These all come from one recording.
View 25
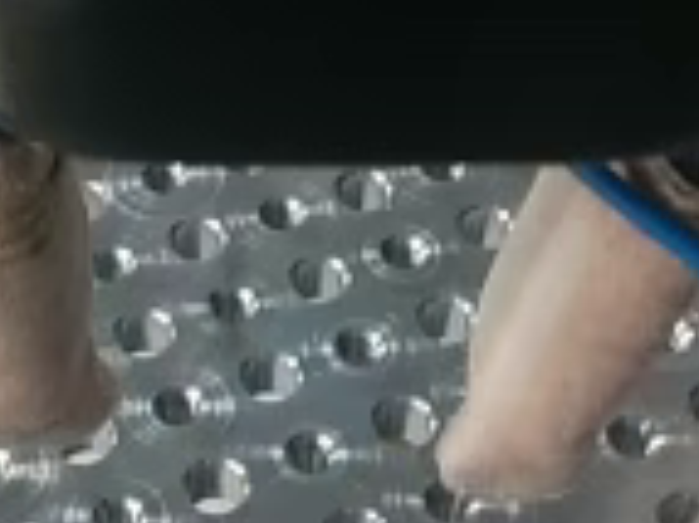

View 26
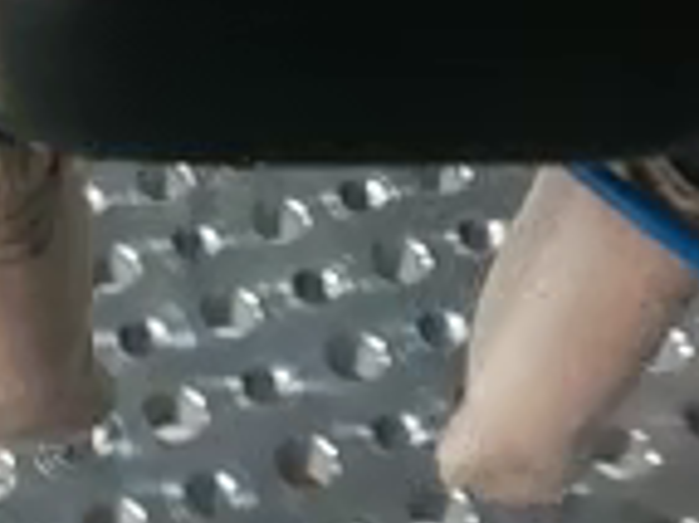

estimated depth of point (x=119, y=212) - 233 mm.
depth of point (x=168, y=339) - 219 mm.
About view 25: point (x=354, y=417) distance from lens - 209 mm.
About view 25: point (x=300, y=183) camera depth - 238 mm.
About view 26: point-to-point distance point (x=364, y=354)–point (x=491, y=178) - 40 mm.
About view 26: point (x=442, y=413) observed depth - 216 mm.
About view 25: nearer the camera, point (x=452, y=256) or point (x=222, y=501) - Point (x=222, y=501).
